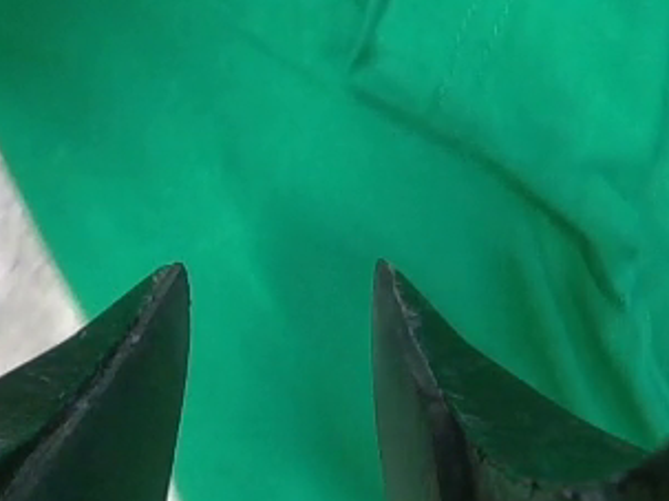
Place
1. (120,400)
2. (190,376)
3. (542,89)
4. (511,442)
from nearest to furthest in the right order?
(511,442) < (120,400) < (542,89) < (190,376)

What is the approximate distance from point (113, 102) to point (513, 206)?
88mm

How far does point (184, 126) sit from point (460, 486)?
0.135 m

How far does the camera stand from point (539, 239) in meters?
0.182

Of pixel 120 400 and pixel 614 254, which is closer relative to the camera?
pixel 120 400

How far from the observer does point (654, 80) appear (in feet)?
0.578

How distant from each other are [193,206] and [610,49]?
0.307 feet

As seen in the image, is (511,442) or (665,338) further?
(665,338)

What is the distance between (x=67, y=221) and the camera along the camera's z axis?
0.193 metres

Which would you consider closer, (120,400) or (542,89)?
(120,400)

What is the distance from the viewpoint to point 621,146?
0.179 meters

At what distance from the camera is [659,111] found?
0.583 feet

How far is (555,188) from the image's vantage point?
0.180m

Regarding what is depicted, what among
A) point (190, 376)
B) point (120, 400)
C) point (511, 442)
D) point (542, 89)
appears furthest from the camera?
point (190, 376)

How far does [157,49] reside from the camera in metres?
0.183

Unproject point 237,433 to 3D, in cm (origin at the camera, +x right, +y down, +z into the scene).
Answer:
(-2.2, 4.1, 20.1)

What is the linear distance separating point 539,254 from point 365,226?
37 millimetres

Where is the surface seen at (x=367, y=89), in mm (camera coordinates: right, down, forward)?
(7, -34, 179)

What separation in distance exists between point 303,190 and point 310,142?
0.011 meters

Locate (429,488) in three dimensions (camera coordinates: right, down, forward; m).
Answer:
(0.009, 0.022, 0.081)

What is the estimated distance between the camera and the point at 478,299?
186mm

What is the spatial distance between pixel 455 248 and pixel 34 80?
0.324 ft

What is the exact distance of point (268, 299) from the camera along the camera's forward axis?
19.4 cm
